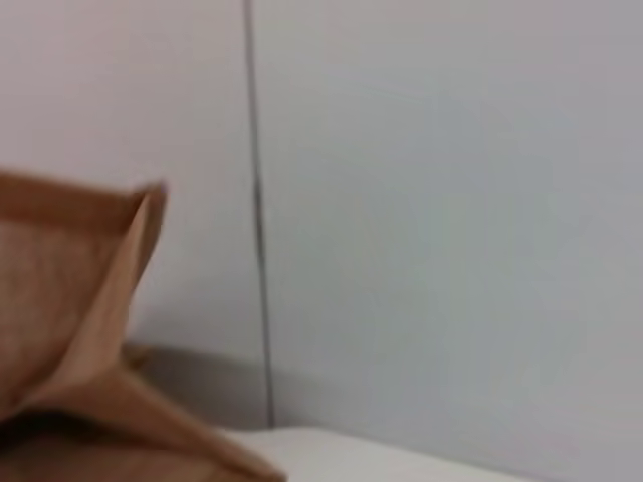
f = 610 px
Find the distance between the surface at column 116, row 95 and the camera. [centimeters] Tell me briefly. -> Approximately 40.5 centimetres.
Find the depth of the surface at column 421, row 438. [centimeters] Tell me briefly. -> Somewhere near 38.3 centimetres.
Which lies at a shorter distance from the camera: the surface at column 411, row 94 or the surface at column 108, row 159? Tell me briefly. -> The closer one is the surface at column 411, row 94.
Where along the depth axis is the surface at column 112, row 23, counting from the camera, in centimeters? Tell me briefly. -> It's roughly 38.7 centimetres from the lens.
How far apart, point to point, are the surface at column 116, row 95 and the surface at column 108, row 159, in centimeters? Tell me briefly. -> That's roughly 4.6 centimetres.
